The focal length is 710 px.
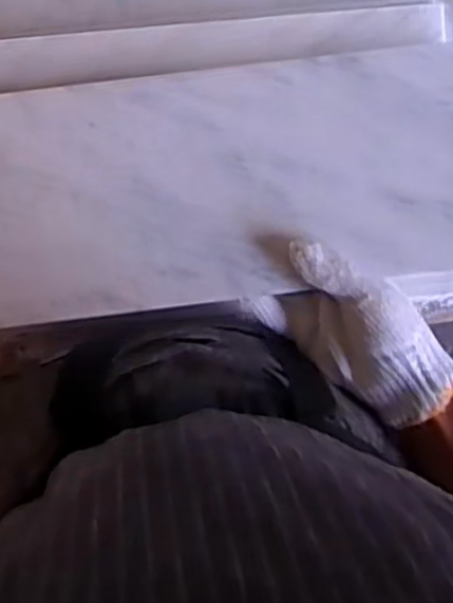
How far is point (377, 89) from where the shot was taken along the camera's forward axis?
0.463 metres

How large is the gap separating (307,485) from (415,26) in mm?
346

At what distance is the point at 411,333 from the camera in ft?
1.483

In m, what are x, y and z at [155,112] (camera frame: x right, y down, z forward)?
(-0.046, -0.124, 0.450)

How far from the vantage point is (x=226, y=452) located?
1.013ft

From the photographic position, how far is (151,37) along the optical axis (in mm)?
482

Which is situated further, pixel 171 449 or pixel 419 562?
pixel 171 449

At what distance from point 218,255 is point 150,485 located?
19.7 cm

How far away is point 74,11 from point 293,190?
21.5 centimetres

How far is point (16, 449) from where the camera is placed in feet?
1.503

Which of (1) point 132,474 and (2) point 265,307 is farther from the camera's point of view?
(2) point 265,307

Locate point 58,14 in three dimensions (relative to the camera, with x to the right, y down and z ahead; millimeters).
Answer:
(-124, -213, 492)

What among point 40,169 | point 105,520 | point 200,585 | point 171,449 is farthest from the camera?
point 40,169

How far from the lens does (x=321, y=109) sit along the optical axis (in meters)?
0.458

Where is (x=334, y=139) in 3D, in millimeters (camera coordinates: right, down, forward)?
(70, -106, 458)

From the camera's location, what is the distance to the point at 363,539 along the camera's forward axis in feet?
0.851

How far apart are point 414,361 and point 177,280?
15.2 centimetres

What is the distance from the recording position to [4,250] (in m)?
0.440

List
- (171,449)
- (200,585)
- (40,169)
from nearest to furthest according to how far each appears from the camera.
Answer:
1. (200,585)
2. (171,449)
3. (40,169)

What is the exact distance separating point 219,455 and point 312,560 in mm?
67

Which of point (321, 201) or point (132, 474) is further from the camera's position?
point (321, 201)

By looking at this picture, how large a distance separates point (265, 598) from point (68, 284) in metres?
0.255

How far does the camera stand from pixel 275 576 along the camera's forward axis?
24.6 centimetres
